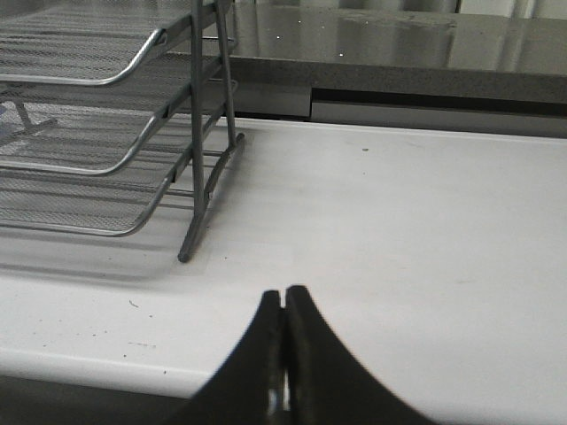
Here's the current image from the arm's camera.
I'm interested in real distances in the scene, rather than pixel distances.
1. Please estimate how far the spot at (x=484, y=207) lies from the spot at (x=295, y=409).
18.2 inches.
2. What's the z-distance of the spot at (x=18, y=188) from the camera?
18.7 inches.
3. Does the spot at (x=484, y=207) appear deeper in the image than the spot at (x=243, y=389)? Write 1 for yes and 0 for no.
1
